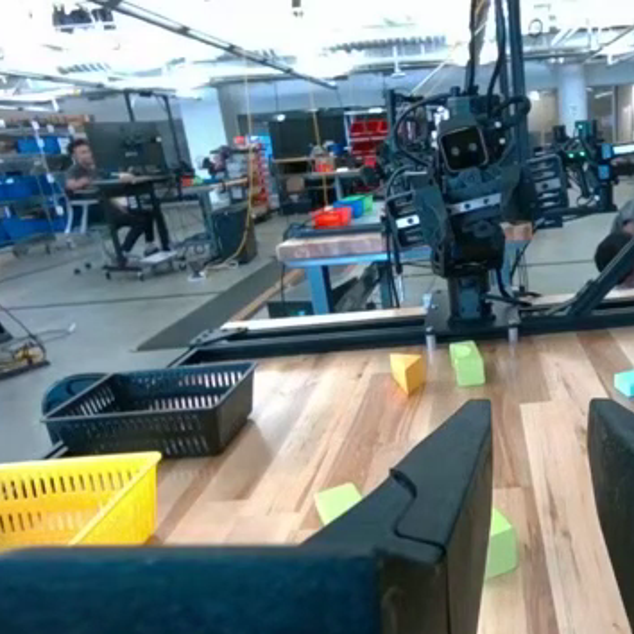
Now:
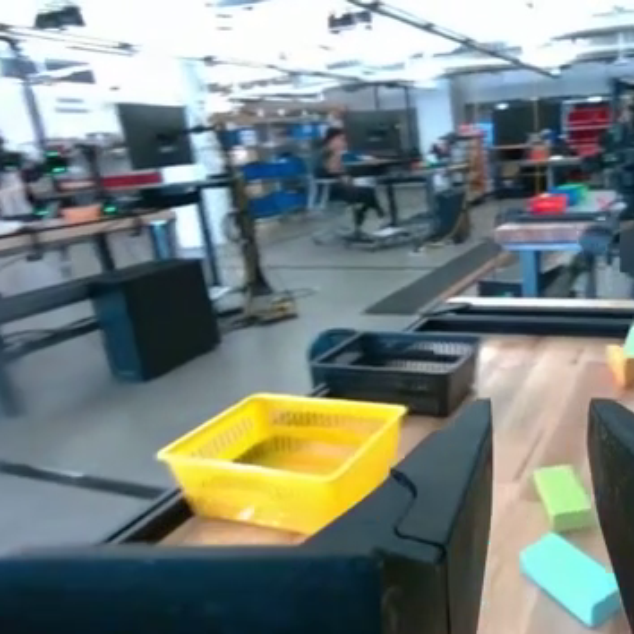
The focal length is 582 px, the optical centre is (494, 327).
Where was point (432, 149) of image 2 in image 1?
[204, 164]
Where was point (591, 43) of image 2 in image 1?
[367, 55]
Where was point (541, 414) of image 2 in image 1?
[324, 435]
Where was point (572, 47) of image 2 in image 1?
[347, 58]
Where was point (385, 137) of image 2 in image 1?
[144, 151]
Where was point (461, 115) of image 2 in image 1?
[234, 127]
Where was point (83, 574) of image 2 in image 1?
on the gripper
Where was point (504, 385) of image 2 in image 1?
[284, 411]
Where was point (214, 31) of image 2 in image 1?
out of view
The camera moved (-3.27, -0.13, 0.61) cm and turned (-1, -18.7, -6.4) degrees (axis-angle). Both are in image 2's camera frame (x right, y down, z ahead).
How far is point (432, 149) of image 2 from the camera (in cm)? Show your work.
Same point in image 1: (204, 164)
Lens distortion: small
With the camera's turn undone = (204, 164) rotated by (1, 18.7, 6.4) degrees = (431, 150)
Shift in x = 431 − 432 = -1 px, too small to triangulate
Depth ≈ 522.3 cm
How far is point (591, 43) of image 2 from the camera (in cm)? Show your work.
Same point in image 1: (367, 55)
Lens distortion: small
With the camera's turn undone = (367, 55) rotated by (1, 18.7, 6.4) degrees = (590, 43)
Shift in x = 590 − 591 = -1 px, too small to triangulate
Depth ≈ 464.7 cm
